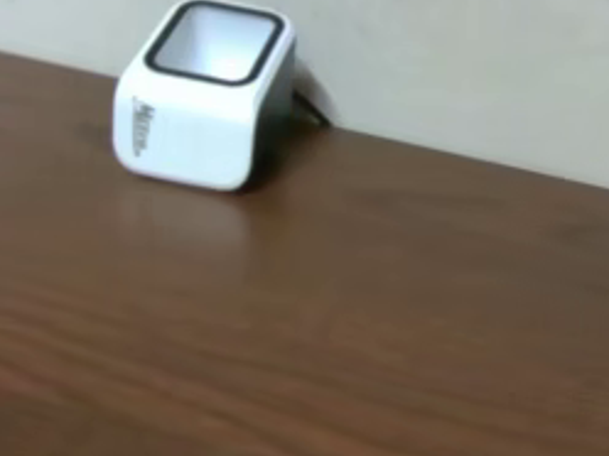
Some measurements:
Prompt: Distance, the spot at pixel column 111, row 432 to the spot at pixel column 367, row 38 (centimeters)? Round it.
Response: 37cm.

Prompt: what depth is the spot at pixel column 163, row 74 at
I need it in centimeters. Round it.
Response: 52cm.

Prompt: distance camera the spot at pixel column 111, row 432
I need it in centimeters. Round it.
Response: 34cm.

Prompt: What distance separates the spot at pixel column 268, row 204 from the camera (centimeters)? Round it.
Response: 52cm.

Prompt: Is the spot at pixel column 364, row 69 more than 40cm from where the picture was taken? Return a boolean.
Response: True

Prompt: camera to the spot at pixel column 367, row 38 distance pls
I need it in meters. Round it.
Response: 0.61m.

